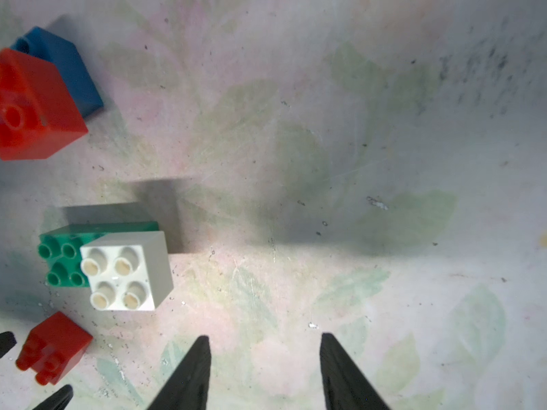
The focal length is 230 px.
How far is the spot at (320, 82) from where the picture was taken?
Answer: 0.114m.
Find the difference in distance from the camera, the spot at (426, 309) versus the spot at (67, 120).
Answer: 0.033m.
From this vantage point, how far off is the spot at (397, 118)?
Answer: 0.114m.
